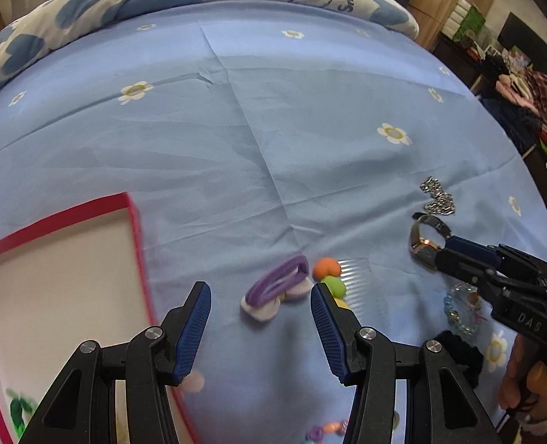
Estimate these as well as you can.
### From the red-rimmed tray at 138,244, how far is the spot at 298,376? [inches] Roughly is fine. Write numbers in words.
Five inches.

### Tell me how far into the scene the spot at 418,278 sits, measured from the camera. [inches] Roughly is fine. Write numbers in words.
Seven inches.

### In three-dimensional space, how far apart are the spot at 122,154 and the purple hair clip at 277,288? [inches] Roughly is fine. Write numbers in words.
Seven inches.

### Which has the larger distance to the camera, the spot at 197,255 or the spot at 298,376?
The spot at 197,255.

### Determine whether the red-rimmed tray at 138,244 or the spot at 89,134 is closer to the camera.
The red-rimmed tray at 138,244.

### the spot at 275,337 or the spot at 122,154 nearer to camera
The spot at 275,337.

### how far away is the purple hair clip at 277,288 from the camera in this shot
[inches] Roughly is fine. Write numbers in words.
Six inches.

